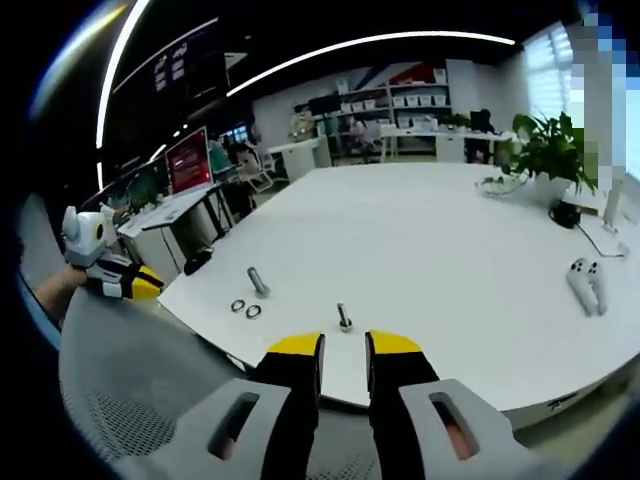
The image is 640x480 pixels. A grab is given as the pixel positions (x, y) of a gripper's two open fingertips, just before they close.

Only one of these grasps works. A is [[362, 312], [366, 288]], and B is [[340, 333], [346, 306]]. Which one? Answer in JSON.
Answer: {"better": "B", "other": "misses"}

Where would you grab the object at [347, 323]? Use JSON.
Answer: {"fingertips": [[335, 322], [355, 317]]}

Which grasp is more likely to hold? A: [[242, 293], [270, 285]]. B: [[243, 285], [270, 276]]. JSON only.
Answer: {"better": "B", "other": "misses"}

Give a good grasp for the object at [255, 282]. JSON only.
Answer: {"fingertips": [[243, 284], [270, 276]]}

